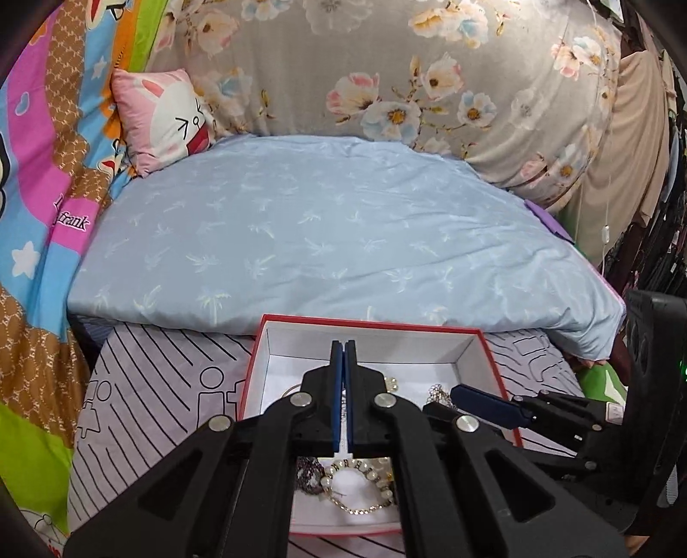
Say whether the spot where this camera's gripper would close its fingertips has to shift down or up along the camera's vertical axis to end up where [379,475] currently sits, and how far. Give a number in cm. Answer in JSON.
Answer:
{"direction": "down", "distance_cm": 13.9}

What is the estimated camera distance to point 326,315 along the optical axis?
28.7 centimetres

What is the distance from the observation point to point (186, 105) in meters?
0.584

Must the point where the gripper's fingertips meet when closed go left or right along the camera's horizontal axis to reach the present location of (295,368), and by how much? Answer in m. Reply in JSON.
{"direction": "left", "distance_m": 0.051}

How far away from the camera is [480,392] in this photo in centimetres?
14.8

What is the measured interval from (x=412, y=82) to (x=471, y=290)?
2.615ft

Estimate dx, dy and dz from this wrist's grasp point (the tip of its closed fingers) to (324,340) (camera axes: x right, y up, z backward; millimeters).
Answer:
(-19, -25, -126)

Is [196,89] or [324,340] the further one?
[196,89]

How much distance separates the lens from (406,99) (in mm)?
774

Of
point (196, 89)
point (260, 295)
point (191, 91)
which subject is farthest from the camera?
point (196, 89)

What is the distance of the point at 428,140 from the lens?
90.7 centimetres

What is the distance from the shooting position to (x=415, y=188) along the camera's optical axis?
67.5cm

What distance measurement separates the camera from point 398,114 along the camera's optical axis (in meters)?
0.826

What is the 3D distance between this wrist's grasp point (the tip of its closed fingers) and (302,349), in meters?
0.147

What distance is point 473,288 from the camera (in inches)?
14.62

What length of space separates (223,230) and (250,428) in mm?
371

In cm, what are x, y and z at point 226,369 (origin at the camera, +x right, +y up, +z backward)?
(-12.4, -9.5, -24.8)

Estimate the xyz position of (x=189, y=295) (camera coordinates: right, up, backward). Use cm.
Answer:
(-18.2, -1.9, -27.4)

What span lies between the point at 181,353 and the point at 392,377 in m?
0.233

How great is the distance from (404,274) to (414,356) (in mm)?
120

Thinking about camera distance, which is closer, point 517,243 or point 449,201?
point 517,243

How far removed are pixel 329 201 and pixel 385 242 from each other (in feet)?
0.536

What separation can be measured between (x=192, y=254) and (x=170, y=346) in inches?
5.33

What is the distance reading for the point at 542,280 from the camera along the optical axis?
43.6cm

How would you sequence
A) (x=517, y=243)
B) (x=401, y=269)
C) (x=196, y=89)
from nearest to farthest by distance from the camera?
(x=401, y=269) → (x=517, y=243) → (x=196, y=89)

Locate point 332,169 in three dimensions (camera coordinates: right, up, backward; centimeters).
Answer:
(-3.0, 29.9, -67.9)
